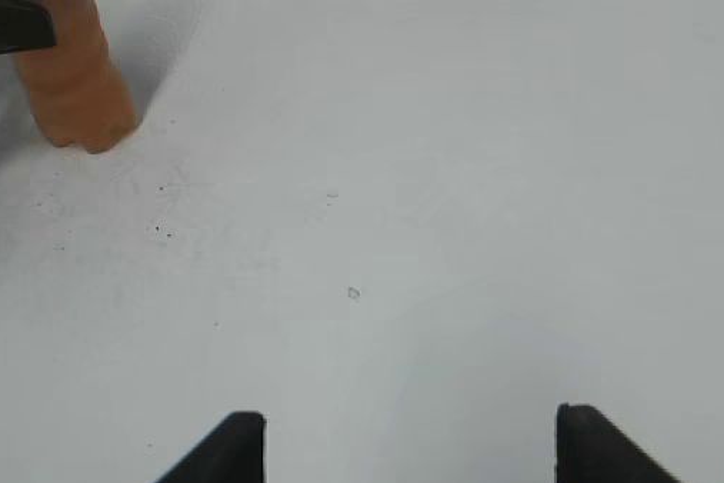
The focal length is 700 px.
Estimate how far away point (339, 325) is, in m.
0.407
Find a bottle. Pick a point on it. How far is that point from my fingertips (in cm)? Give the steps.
Where the fingertips would meet: at (415, 463), depth ≈ 12.1 cm
Bottle: at (73, 85), depth ≈ 42.8 cm
Ahead = object depth − fingertip depth = 42.8 − 12.1 = 30.7 cm
Right of the fingertips ≈ -21.0 cm
Down from the fingertips ≈ -16.6 cm
Straight-line distance = √(ahead² + right² + down²) = √(30.7² + (-21.0)² + (-16.6)²) = 40.7 cm
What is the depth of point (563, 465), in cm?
11.3
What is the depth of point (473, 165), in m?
0.495
